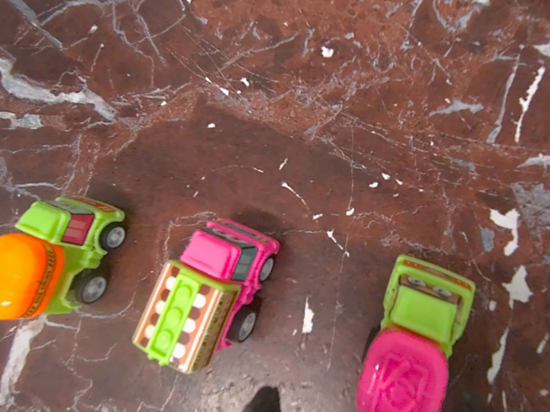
Prompt: What's the as-the-crow-flies distance from the pink drum @ (409, 351) to the pink truck @ (207, 294)?
Response: That's roughly 71 millimetres.

Prompt: How far away does the orange-drum car @ (41, 260) sit from the point where this was shot?
Response: 173 millimetres from the camera.

Prompt: Please determine whether the pink drum @ (409, 351) is closer to the camera than the pink truck @ (207, 294). Reply YES or NO.
Response: YES

Prompt: i need the depth for point (435, 77)
Response: Estimated at 150 millimetres.

